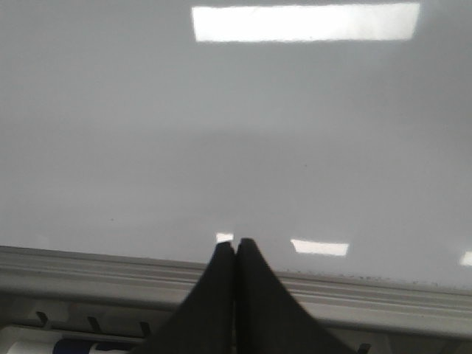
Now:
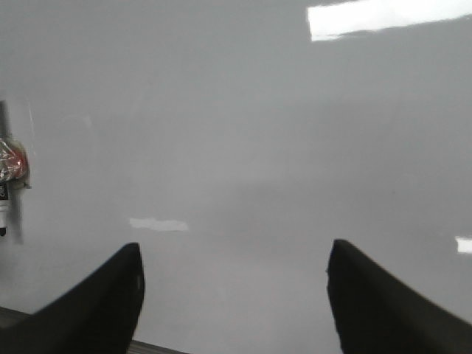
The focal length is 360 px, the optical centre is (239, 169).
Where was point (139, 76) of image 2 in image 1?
out of view
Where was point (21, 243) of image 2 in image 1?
out of view
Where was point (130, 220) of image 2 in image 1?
out of view
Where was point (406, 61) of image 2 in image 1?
out of view
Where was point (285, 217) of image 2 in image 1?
[84, 31]
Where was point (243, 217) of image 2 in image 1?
[22, 32]
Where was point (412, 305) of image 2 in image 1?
on the gripper
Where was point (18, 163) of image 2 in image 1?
out of view
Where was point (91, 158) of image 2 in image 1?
out of view
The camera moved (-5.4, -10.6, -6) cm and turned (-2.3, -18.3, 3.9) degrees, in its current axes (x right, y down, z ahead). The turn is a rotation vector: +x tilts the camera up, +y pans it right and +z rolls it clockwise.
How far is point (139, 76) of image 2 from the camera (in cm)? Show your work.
In image 1: out of view, so can't triangulate
Depth ≈ 30.1 cm
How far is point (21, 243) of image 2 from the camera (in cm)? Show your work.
In image 1: out of view, so can't triangulate
Depth ≈ 35.2 cm
